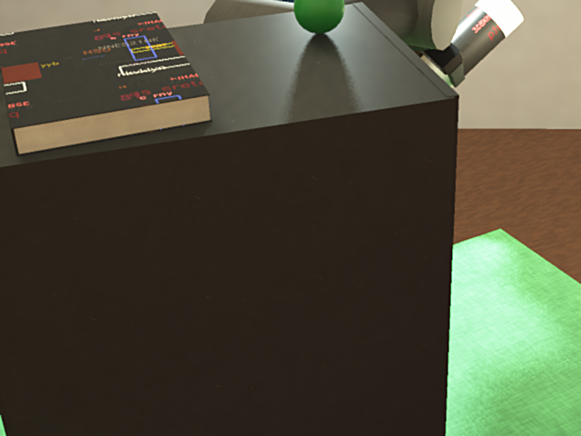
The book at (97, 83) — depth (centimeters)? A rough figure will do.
85
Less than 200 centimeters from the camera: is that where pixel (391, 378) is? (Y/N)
Y
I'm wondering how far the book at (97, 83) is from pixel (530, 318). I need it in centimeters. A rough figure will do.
88
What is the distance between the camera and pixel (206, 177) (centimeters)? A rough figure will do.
82
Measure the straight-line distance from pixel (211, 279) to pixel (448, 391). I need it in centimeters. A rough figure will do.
59
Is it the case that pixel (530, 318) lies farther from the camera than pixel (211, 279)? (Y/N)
Y
